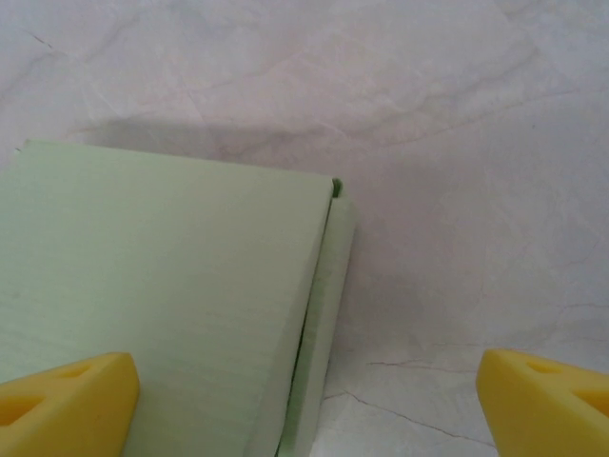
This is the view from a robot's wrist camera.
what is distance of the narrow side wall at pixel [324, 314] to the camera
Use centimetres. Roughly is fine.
The camera is 13 cm from the narrow side wall at pixel [324, 314].
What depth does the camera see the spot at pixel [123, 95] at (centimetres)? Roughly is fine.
I'd say 21 cm.
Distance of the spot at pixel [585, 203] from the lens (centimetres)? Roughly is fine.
Somewhere near 15 cm.
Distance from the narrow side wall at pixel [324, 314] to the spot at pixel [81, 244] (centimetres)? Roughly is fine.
About 9 cm apart.
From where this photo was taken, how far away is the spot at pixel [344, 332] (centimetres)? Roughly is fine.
The camera is 16 cm from the spot at pixel [344, 332].
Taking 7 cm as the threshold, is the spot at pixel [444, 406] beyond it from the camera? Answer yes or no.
Yes
